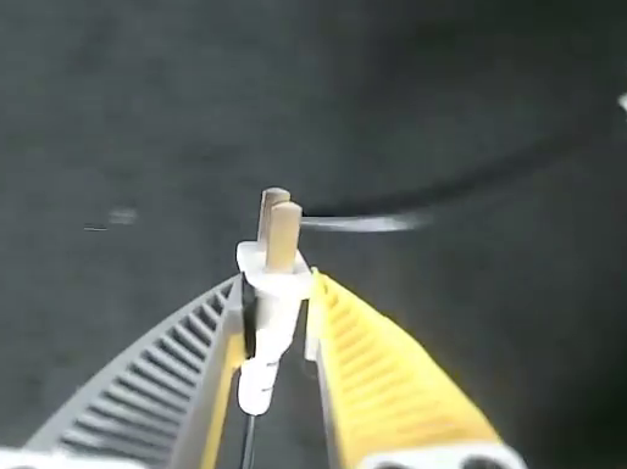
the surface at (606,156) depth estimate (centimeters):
19.9
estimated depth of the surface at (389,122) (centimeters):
19.9
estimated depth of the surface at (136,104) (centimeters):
20.4
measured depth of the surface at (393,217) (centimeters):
21.0
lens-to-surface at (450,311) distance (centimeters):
22.0
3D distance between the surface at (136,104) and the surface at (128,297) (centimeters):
8.0
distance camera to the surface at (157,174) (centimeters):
21.1
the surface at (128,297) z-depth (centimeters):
22.8
